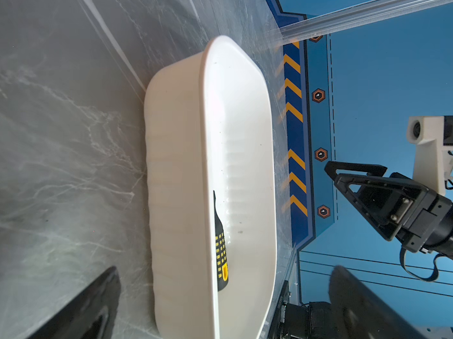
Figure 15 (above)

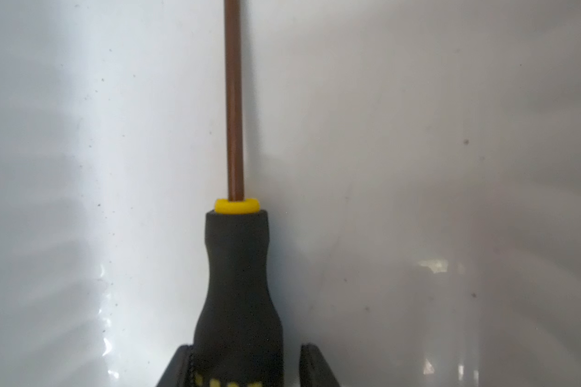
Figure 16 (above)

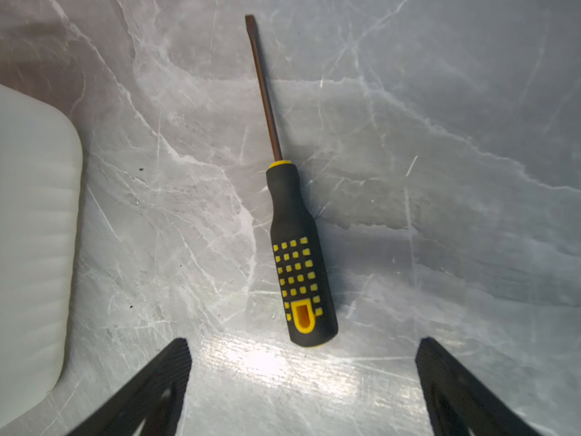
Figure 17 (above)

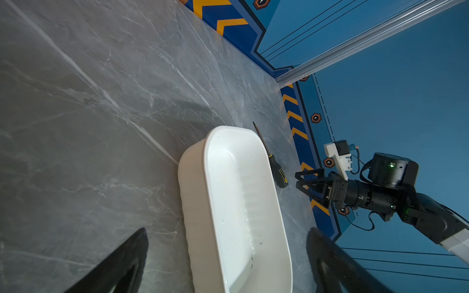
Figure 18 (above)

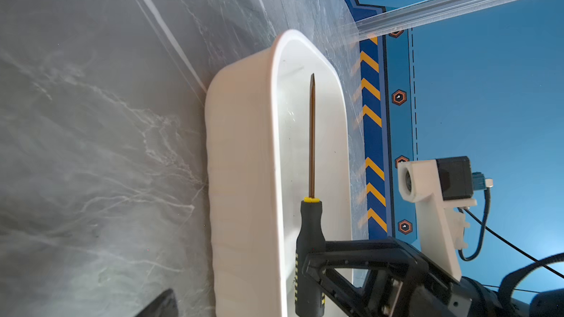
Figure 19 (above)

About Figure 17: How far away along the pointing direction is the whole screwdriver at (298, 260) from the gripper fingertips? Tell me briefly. Estimated 41 mm.
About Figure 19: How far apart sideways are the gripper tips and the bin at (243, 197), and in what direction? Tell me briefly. Maybe 30 mm to the left.
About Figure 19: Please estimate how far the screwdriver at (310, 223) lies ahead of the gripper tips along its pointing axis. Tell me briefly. The screwdriver at (310, 223): 100 mm.
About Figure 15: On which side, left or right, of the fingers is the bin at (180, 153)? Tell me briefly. Confirmed: left.
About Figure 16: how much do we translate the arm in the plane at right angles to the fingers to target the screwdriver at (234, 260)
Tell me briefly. 4 mm to the left and 31 mm up, roughly.
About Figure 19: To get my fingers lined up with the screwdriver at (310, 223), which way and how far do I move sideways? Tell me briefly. Roughly 13 mm to the right for the screwdriver at (310, 223).
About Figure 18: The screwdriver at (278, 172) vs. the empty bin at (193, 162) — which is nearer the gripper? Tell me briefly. It's the empty bin that's closer.
